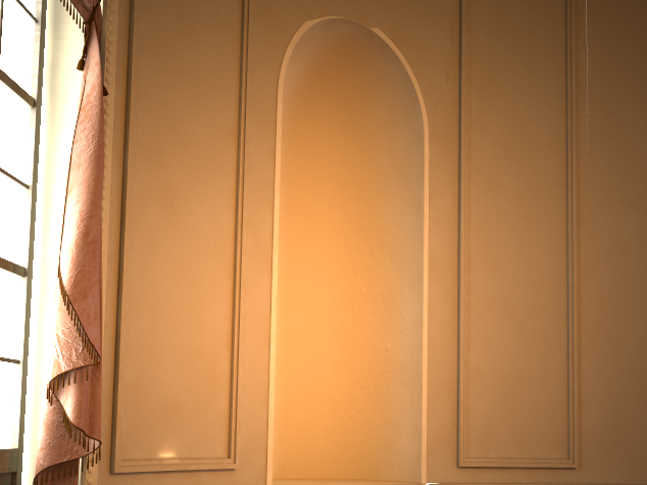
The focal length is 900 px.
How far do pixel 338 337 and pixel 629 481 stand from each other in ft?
5.70

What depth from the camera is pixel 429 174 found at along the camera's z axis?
4723 mm

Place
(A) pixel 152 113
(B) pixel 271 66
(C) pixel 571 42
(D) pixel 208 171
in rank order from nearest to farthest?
1. (A) pixel 152 113
2. (D) pixel 208 171
3. (B) pixel 271 66
4. (C) pixel 571 42

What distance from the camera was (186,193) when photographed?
3670 millimetres

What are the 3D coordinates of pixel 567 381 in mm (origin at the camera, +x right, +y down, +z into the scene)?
(1303, 741, 4832)

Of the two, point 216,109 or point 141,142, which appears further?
point 216,109

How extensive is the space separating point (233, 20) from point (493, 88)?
163 cm

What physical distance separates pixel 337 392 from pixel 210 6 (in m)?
2.00

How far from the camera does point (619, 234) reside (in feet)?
16.6

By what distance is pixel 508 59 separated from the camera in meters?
5.07

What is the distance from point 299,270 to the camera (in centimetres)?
472

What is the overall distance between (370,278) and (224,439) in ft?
4.68

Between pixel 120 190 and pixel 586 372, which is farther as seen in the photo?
pixel 586 372

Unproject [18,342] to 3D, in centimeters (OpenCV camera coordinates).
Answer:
(-108, 35, 314)

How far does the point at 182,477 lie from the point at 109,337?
67cm

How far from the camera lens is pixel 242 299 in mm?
3831

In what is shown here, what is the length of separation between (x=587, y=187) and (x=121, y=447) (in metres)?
3.05

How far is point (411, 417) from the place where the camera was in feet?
14.8

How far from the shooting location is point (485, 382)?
4.66 meters

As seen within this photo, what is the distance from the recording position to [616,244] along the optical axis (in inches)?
199

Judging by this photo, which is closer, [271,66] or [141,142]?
[141,142]

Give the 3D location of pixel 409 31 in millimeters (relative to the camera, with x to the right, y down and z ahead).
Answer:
(439, -1075, 4803)

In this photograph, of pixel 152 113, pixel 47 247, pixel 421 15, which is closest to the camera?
pixel 47 247
